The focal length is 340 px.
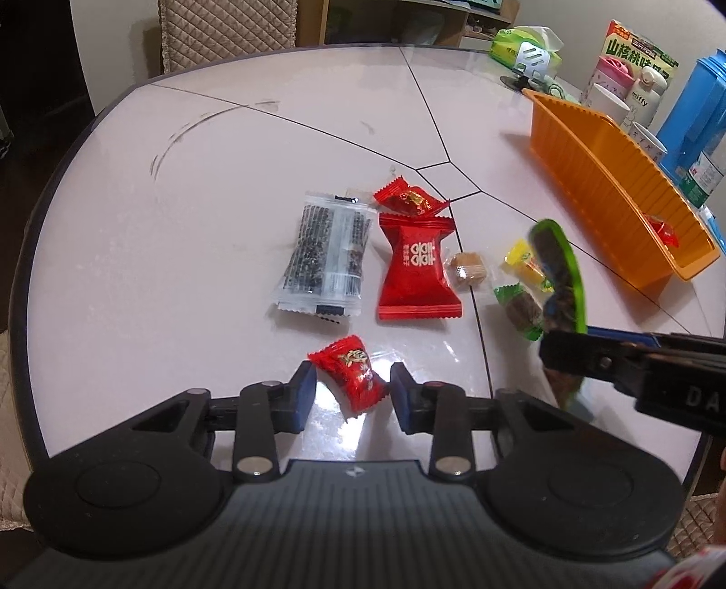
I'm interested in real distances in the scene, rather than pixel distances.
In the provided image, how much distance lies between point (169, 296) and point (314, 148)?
180 mm

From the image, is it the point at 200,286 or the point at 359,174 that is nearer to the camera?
the point at 200,286

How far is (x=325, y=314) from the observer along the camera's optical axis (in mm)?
176

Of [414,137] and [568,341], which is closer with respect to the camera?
[568,341]

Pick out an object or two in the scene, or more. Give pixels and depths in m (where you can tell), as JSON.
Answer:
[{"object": "black sesame packet", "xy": [325, 258], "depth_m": 0.189}, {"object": "small red candy", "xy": [351, 376], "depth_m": 0.154}, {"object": "large red packet", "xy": [418, 267], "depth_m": 0.192}, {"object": "snack box", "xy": [640, 45]}, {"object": "green tissue pack", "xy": [528, 36], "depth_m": 0.513}, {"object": "brown candy", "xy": [467, 269], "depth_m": 0.214}]

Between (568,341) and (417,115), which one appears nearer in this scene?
(568,341)

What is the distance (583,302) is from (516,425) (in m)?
0.102

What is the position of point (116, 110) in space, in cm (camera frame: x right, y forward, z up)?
(-30.2, 30.8, 22.3)

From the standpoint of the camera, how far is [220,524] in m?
0.042

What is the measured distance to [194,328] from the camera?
0.180m

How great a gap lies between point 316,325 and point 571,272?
14.1 centimetres

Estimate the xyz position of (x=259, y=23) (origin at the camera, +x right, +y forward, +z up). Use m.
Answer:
(-0.292, 0.783, 0.811)

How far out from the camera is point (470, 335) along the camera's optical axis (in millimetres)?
203

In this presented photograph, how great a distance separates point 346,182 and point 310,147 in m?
0.057

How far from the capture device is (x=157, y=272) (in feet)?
0.642

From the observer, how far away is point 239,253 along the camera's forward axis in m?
0.212

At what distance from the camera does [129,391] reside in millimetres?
152

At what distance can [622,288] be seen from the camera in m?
0.250
